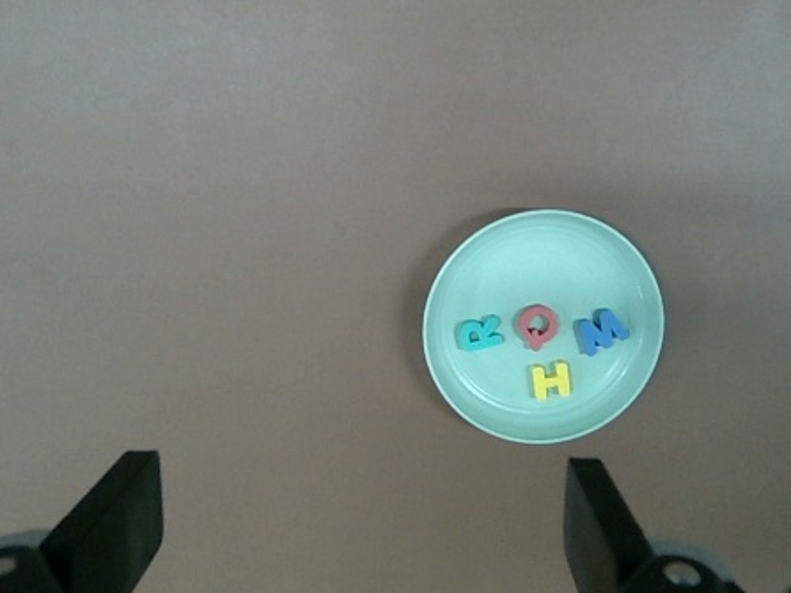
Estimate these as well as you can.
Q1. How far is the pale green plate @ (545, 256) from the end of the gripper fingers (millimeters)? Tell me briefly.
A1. Looks like 432 mm.

